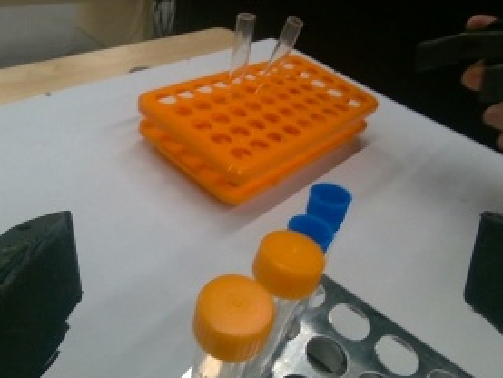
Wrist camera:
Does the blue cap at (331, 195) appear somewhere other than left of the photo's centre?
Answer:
Yes
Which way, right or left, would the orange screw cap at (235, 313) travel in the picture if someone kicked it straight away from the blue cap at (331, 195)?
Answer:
Left
